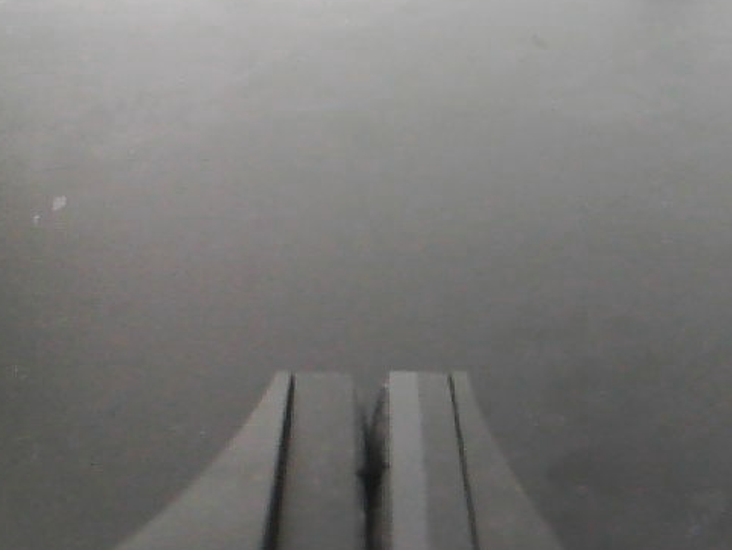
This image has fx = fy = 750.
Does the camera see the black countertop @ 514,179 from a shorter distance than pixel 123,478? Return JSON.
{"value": false}
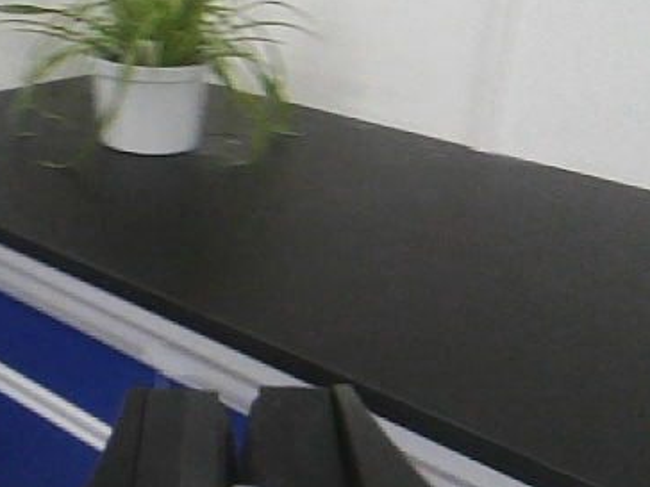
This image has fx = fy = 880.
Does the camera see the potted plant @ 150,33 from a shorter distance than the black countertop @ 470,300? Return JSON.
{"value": false}
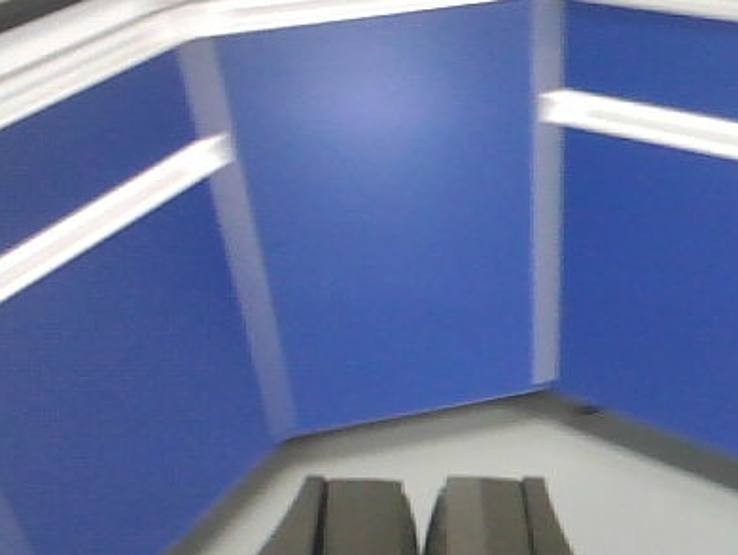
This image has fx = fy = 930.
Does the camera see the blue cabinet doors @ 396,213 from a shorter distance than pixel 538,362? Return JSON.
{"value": true}
